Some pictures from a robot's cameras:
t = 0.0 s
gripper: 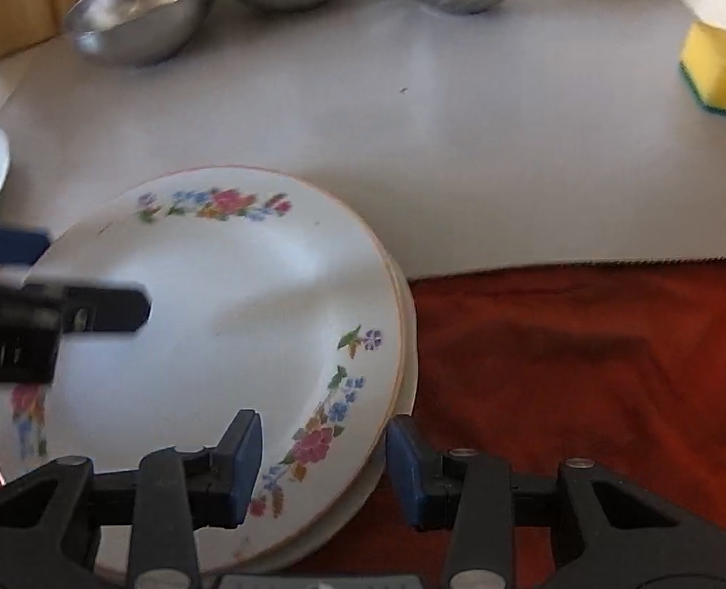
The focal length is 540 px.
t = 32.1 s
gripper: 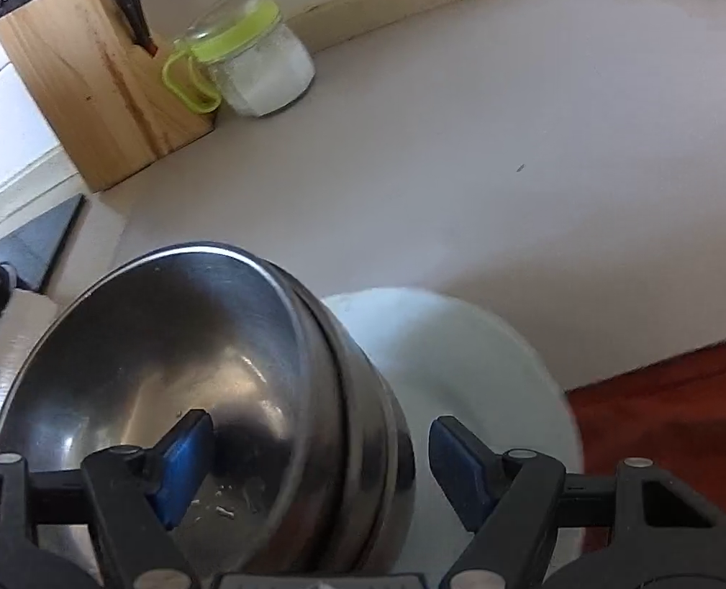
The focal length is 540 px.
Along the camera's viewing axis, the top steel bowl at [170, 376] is 16.0 cm out.
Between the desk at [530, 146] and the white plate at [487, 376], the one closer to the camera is the white plate.
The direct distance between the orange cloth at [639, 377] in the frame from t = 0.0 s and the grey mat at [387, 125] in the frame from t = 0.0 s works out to 18.0 cm.
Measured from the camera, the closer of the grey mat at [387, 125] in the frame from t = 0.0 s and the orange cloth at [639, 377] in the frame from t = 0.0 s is the orange cloth.
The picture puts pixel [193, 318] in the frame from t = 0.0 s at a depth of 20.5 cm.
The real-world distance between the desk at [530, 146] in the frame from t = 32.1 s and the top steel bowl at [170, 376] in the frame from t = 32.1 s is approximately 23.1 cm.
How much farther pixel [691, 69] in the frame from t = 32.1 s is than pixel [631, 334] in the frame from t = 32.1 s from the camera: 7.5 cm.
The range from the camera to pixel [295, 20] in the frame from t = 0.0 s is 35.9 cm.
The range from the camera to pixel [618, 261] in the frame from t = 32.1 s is 22.0 cm.
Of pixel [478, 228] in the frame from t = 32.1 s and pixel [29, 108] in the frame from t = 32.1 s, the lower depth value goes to pixel [478, 228] in the frame from t = 32.1 s.
